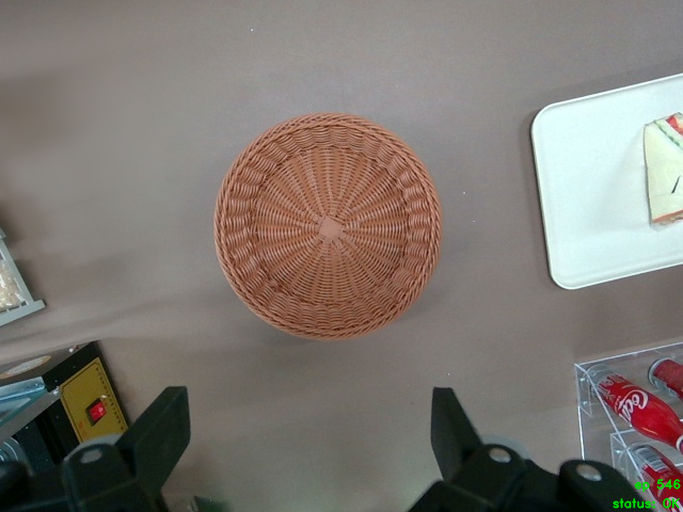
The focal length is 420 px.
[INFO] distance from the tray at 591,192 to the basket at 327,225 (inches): 14.9
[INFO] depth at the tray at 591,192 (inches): 23.0
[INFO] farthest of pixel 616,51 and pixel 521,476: pixel 616,51
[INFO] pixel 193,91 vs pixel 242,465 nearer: pixel 193,91
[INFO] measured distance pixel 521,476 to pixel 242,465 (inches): 25.7
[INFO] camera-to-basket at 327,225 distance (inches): 22.5
